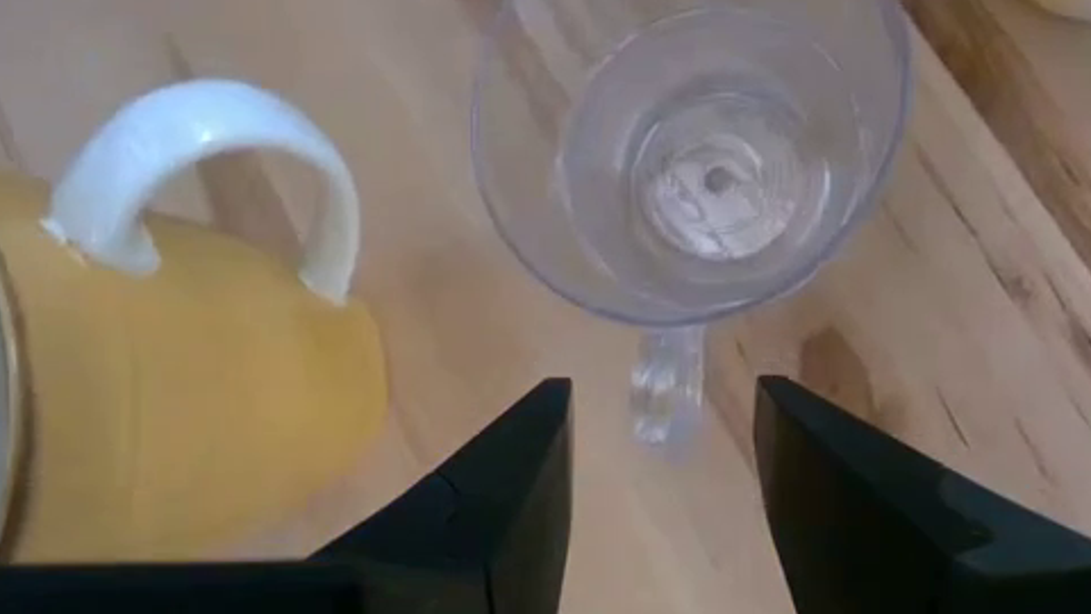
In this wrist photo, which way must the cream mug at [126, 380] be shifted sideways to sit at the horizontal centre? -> right
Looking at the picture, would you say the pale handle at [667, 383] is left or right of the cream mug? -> right
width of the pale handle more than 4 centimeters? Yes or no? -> no
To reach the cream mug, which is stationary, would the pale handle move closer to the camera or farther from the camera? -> closer
